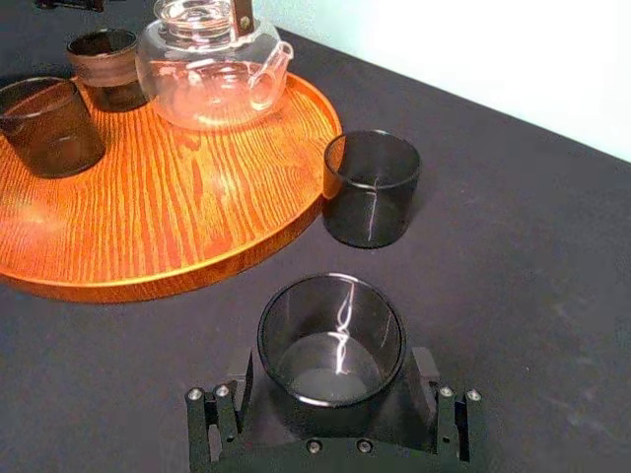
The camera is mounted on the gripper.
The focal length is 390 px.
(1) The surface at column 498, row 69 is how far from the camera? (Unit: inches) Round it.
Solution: The camera is 15 in from the surface at column 498, row 69.
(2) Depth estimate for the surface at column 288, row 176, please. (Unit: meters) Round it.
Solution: About 0.33 m.
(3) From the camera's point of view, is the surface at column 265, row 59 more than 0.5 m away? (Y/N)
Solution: N.
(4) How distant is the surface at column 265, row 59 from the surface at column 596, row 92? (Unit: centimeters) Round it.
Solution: Just about 29 cm.
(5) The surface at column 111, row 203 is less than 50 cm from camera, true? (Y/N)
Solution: Y.
